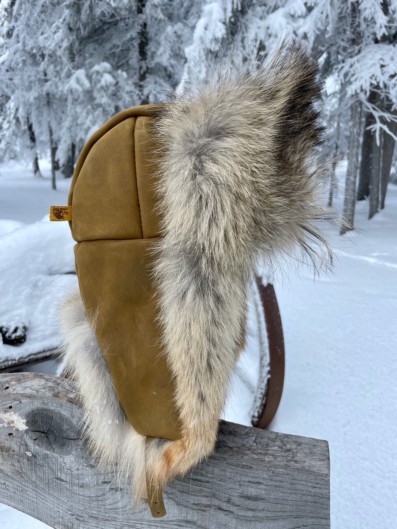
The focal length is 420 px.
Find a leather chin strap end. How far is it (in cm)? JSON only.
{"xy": [155, 501], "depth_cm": 40.2}
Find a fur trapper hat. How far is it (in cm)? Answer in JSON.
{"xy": [183, 255], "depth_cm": 36.5}
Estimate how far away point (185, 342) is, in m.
0.37
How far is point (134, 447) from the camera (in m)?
0.40
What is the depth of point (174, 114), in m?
0.37
